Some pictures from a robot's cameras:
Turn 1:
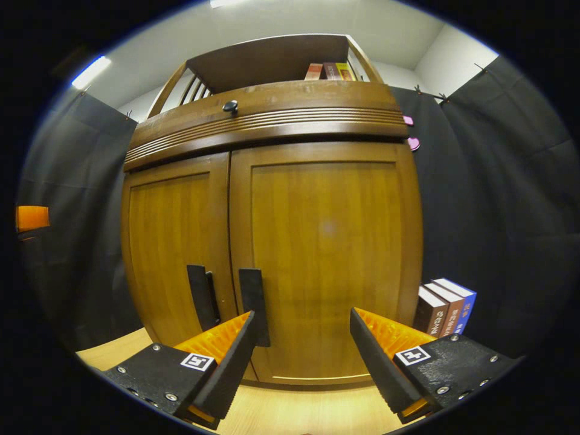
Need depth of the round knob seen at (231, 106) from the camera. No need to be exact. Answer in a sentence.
By my estimate, the round knob seen at (231, 106) is 26cm from the camera.
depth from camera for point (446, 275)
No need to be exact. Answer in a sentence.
The depth of point (446, 275) is 62cm.
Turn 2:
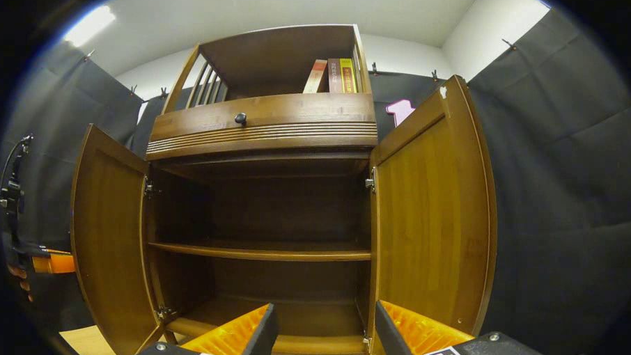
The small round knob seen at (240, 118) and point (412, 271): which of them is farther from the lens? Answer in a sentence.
Comparing point (412, 271) and the small round knob seen at (240, 118), the more distant object is the small round knob seen at (240, 118).
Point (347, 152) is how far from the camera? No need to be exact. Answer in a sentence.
The estimated depth of point (347, 152) from the camera is 45cm.
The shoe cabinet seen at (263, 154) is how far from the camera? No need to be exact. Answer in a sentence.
The camera is separated from the shoe cabinet seen at (263, 154) by 45cm.
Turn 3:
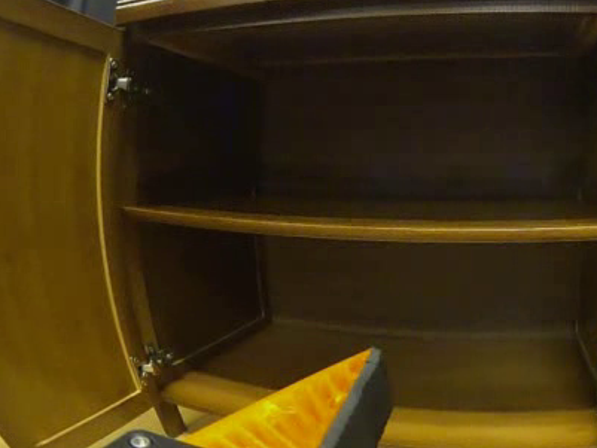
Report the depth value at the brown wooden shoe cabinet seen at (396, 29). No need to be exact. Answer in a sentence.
From the lens, the brown wooden shoe cabinet seen at (396, 29) is about 44cm away.
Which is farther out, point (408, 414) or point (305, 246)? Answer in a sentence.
Between point (408, 414) and point (305, 246), the more distant from the lens is point (305, 246).
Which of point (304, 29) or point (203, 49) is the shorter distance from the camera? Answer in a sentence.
Comparing point (304, 29) and point (203, 49), the smaller distance from the camera belongs to point (304, 29).
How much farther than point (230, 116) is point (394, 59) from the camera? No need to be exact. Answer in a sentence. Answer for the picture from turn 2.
Point (394, 59) sits deeper in the scene than point (230, 116), by 137cm.
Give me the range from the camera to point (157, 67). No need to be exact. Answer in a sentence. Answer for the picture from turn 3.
By my estimate, point (157, 67) is 57cm from the camera.
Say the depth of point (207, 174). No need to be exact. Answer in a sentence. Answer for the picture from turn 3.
By my estimate, point (207, 174) is 71cm from the camera.
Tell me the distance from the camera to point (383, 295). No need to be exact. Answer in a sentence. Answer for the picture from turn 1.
Point (383, 295) sits 24cm from the camera.
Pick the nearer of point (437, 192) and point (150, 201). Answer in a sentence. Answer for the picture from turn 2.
Measured from the camera, the closer of point (437, 192) and point (150, 201) is point (437, 192).
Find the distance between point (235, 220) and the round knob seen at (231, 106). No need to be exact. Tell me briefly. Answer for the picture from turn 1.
Straight-line distance, point (235, 220) to the round knob seen at (231, 106): 21cm.
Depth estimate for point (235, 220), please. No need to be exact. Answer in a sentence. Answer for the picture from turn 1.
From the lens, point (235, 220) is about 27cm away.
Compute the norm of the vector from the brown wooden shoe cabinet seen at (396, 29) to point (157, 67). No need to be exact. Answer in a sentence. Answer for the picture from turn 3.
The segment joining the brown wooden shoe cabinet seen at (396, 29) and point (157, 67) has a length of 31cm.
